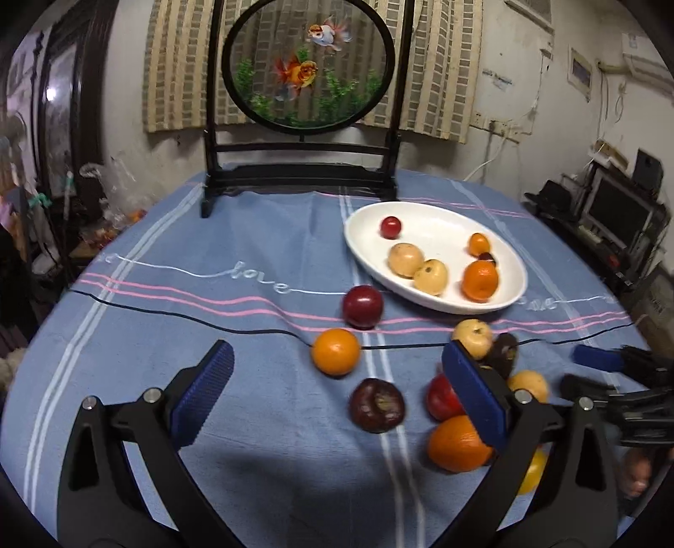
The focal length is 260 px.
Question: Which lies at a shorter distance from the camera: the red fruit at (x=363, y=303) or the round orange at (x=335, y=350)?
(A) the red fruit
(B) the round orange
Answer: B

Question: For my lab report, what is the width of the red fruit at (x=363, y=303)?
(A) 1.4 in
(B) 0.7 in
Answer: A

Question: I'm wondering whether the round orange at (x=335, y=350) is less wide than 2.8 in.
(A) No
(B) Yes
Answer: B

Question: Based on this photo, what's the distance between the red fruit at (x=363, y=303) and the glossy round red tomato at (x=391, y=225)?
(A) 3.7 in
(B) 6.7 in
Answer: B

